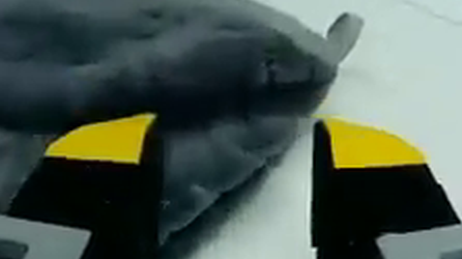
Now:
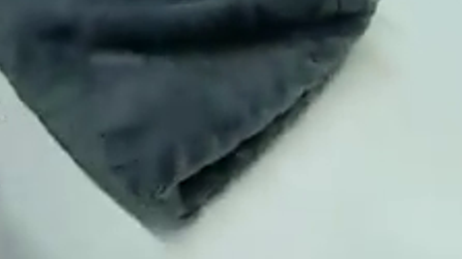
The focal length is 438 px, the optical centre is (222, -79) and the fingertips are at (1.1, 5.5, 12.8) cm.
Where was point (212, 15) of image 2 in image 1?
[94, 87]
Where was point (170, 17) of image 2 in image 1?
[46, 88]
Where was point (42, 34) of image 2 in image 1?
out of view
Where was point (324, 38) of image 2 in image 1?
[258, 118]
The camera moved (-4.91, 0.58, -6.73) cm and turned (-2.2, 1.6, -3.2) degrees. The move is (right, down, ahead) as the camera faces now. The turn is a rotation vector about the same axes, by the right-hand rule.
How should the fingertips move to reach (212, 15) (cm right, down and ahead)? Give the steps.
In image 1: (94, 87)
Lens distortion: significant, but it mostly cancels in the depth
With the camera's turn undone = (94, 87) rotated by (2.2, -1.6, 3.2) degrees = (74, 62)
Shift in x = 74 − 212 = -138 px
Pixels from centre = 74 − 222 = -148 px
Depth = (focal length × move right − pixels from centre × move ahead) ÷ shift = (438 × (-4.91) − (-148) × (-6.73)) ÷ (-138) = (-2150.58 − 996.04) ÷ (-138) = -3146.62 ÷ (-138) = 22.8 cm
Right of the camera = (x − centre x) × depth ÷ focal length = (212 − 222) × 22.8 ÷ 438 = -0.5 cm
Down from the camera = (y − centre y) × depth ÷ focal length = (15 − (-79)) × 22.8 ÷ 438 = 4.9 cm
Offset = (right, down, depth) − fingertips = (-0.5, 4.9, 22.8) − (1.1, 5.5, 12.8) = (-1.6, -0.6, 10.0) cm
Between the fingers? no
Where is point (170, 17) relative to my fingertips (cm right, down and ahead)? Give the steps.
In image 1: (46, 88)
Lens distortion: too large to triangulate
Estimated depth ≈ 22.0 cm
Right of the camera = (x − centre x) × depth ÷ focal length = (170 − 222) × 22.0 ÷ 438 = -2.6 cm
Down from the camera = (y − centre y) × depth ÷ focal length = (17 − (-79)) × 22.0 ÷ 438 = 4.8 cm
Offset = (right, down, depth) − fingertips = (-2.6, 4.8, 22.0) − (1.1, 5.5, 12.8) = (-3.7, -0.7, 9.2) cm
Between the fingers? no
